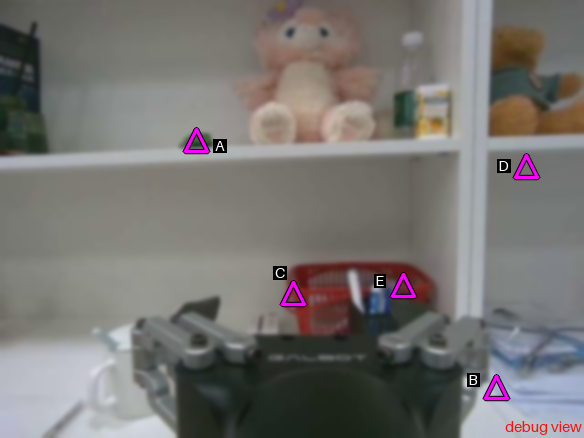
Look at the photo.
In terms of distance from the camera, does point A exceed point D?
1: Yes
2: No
2

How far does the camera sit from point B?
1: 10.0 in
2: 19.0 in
2

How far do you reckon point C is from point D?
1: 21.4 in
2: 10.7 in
1

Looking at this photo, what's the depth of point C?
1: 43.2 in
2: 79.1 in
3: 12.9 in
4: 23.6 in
4

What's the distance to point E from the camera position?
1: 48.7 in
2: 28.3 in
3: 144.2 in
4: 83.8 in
2

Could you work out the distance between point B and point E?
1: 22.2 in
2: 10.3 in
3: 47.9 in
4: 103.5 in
2

